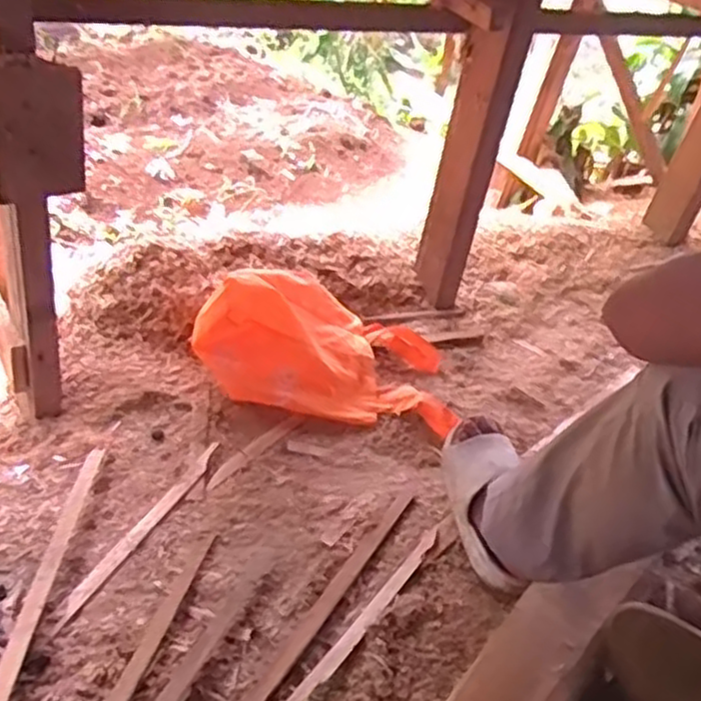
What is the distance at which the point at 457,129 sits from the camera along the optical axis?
4.992 feet

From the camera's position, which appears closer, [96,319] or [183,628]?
[183,628]

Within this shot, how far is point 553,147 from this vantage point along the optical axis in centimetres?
252.9

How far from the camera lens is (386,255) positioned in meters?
1.74

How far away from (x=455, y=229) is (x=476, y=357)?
27.7 cm

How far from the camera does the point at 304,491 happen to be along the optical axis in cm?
121.0

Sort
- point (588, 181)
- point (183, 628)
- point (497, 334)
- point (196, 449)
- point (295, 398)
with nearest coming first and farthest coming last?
point (183, 628) < point (196, 449) < point (295, 398) < point (497, 334) < point (588, 181)

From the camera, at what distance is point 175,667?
3.014 ft

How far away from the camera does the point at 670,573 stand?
44.42 inches

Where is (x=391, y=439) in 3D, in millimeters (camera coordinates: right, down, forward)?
(75, 163, 1367)

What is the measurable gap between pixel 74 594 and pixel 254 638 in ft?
0.80

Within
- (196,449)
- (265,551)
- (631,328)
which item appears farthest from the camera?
(196,449)

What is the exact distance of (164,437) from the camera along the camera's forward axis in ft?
4.11

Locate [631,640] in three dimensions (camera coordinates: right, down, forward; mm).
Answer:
(360, 373, 970)

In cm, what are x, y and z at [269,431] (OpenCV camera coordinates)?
(-14.2, 14.3, 132.2)

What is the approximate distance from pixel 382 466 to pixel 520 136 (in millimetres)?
1526

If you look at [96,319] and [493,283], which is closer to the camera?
[96,319]

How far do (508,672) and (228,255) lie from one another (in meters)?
0.98

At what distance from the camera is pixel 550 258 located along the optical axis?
77.19 inches

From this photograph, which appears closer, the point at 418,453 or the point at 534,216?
the point at 418,453

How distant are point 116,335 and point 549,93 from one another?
167.2 centimetres

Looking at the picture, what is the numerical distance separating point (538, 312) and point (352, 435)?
27.46 inches

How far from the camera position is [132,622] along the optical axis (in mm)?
969
